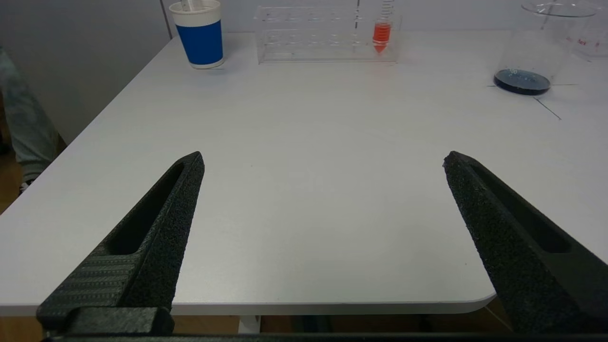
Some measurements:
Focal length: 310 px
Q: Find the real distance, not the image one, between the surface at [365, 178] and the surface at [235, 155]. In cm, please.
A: 14.2 centimetres.
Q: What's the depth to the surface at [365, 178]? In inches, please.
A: 12.2 inches.
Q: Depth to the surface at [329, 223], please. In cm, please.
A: 26.6 centimetres.
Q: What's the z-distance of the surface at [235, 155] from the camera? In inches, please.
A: 13.4 inches.
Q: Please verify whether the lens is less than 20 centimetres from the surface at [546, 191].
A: No.
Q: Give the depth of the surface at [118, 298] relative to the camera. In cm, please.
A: 6.3 centimetres.
